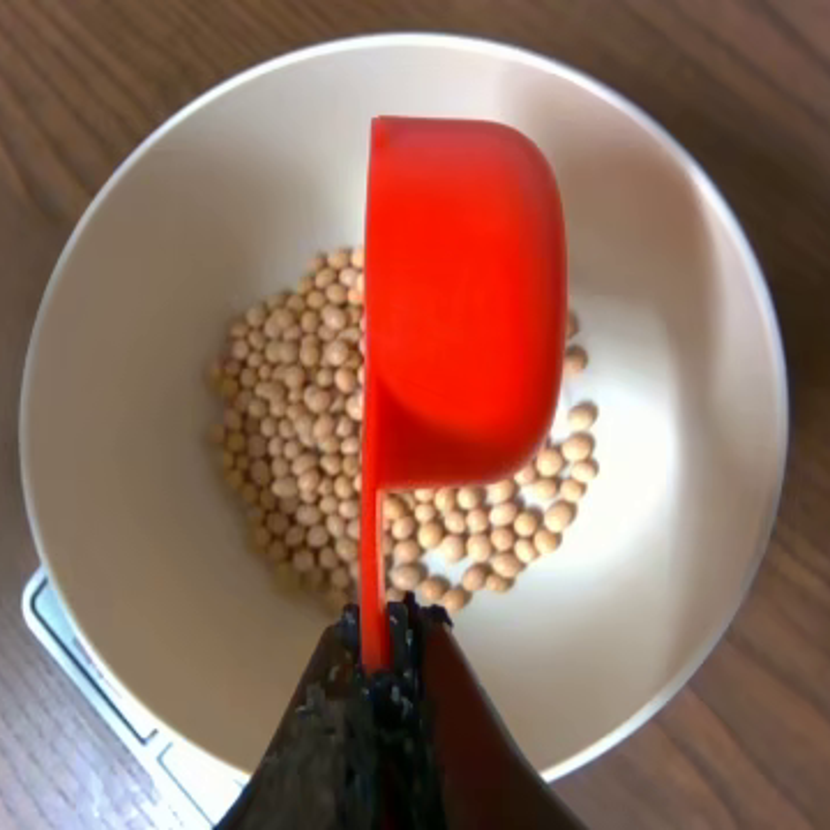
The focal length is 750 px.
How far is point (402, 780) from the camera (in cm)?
6.3
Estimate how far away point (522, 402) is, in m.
0.100
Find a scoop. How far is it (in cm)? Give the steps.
Pixel: (466, 231)
Edge pixels: (364, 394), (556, 398)
Size in the image = sqrt((556 - 364)^2 + (398 - 394)^2) = 192 px
Physical size ≈ 2.6 cm
Depth = focal length * physical size / size in the image = 750 * 2.6 / 192 = 10.2 cm
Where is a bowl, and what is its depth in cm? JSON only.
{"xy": [236, 192], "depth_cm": 19.8}
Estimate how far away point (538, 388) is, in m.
0.100
